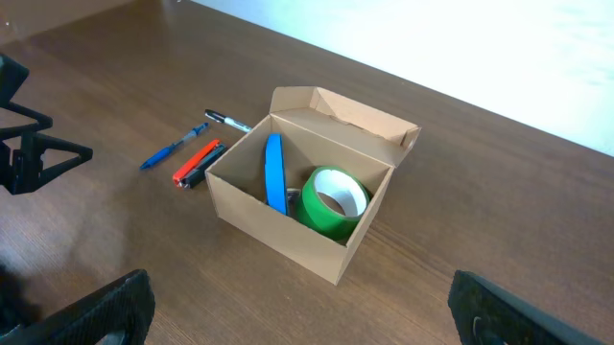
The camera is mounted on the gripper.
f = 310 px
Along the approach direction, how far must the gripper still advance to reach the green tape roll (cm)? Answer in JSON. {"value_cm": 32.5}
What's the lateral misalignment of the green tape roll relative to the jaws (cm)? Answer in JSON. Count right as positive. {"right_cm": 3.6}
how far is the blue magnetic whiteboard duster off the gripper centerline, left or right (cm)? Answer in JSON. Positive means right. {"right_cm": -4.3}
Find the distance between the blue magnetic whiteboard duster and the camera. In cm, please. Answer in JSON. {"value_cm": 41.8}
